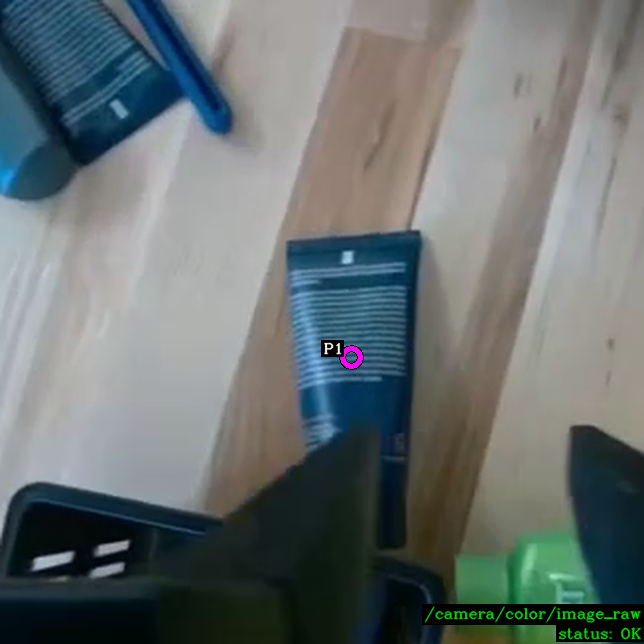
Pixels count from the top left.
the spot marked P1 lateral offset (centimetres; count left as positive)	+3
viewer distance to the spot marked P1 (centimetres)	20
